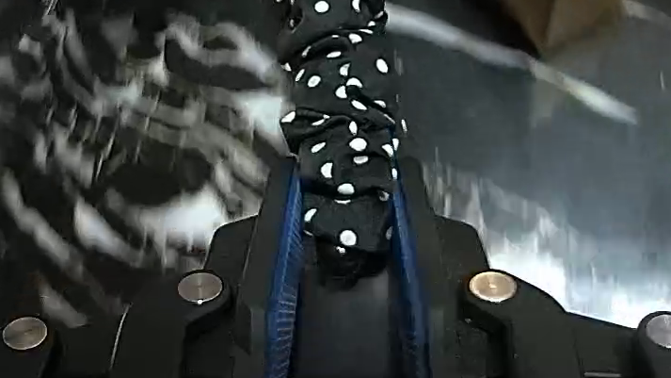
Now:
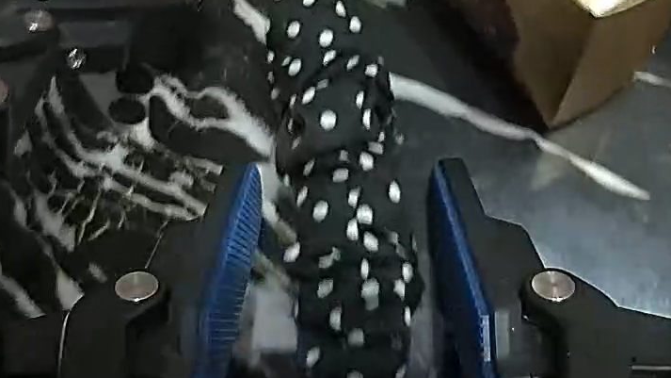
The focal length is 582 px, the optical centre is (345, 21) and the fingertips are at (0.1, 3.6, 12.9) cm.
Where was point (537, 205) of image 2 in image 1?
[530, 125]
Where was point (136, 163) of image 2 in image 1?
[152, 96]
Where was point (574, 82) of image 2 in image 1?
[558, 3]
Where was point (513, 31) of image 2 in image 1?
out of view
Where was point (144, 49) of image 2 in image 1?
out of view
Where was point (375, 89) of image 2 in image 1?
out of view
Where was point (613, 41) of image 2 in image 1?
out of view
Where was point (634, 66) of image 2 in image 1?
out of view
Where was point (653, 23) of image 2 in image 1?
out of view
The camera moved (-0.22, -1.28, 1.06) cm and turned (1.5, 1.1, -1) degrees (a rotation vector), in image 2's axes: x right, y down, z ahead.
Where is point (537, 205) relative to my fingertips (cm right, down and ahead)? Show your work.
Match in image 1: (530, 125)
Lens distortion: too large to triangulate
Depth by eye ~ 12.6 cm
Right of the camera ~ 4.5 cm
Down from the camera ~ 4.3 cm
From the fingertips = (right, down, depth) - fingertips = (4.5, 4.3, 12.6) - (0.1, 3.6, 12.9) = (4.4, 0.7, -0.3) cm
Is that point where the fingertips would close? maybe
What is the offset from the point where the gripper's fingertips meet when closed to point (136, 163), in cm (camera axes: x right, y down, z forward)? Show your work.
Match in image 1: (152, 96)
Lens distortion: too large to triangulate
Depth by eye ~ 14.5 cm
Right of the camera ~ -5.6 cm
Down from the camera ~ 3.8 cm
From the fingertips = (right, down, depth) - fingertips = (-5.6, 3.8, 14.5) - (0.1, 3.6, 12.9) = (-5.7, 0.2, 1.6) cm
Is that point where the fingertips would close? no
